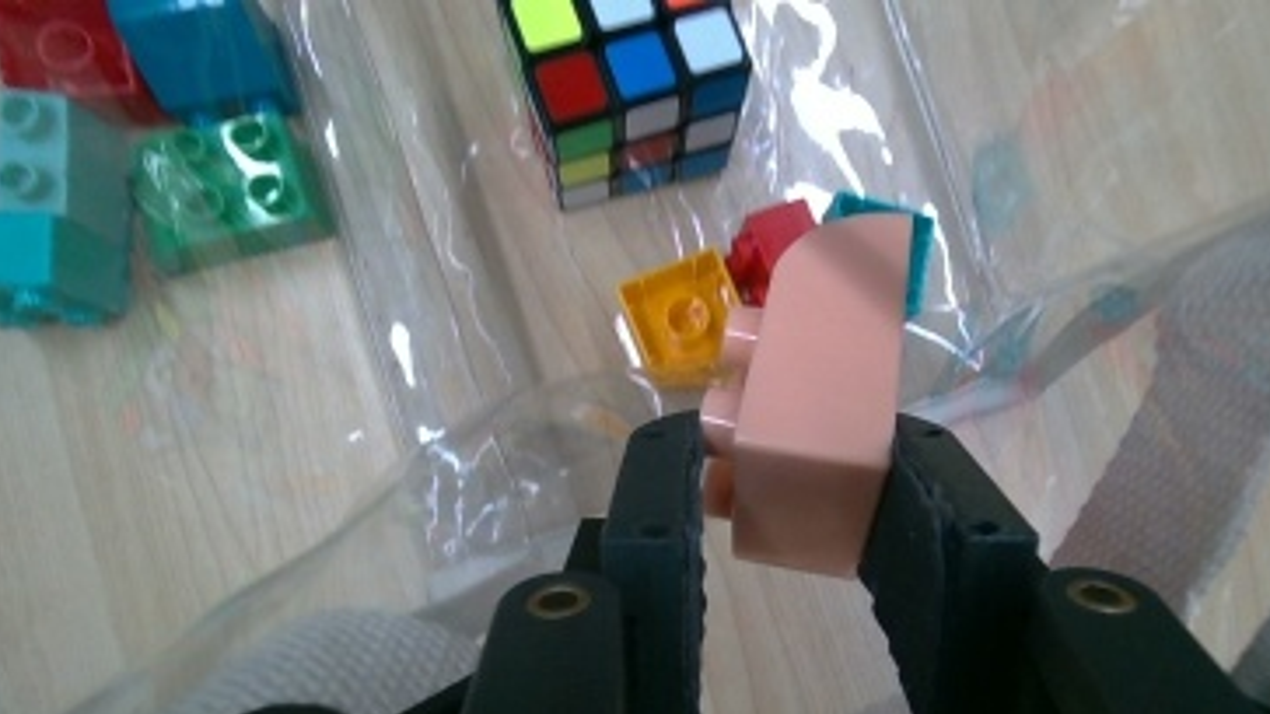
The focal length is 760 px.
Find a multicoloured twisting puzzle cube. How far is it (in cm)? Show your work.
Pixel: (628, 85)
Opposite edges: (534, 106), (744, 52)
Apparent size = √((744 - 534)² + (106 - 52)²) = 217 px
Physical size ≈ 5.4 cm
Depth = focal length · physical size / apparent size = 760 · 5.4 / 217 = 18.9 cm
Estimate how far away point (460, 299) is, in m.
0.233
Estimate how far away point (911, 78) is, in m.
0.262
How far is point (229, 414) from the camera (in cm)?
22.0
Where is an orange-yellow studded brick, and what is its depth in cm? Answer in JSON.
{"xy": [683, 316], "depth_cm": 22.3}
